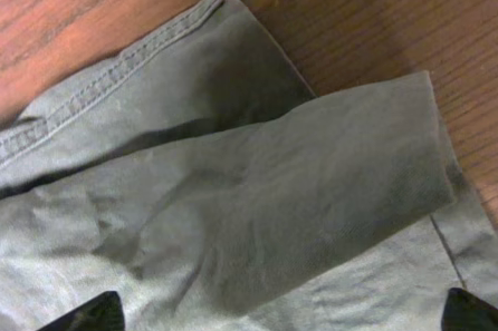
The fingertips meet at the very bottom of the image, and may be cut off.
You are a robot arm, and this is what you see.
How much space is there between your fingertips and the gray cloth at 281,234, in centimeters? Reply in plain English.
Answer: That's about 6.1cm.
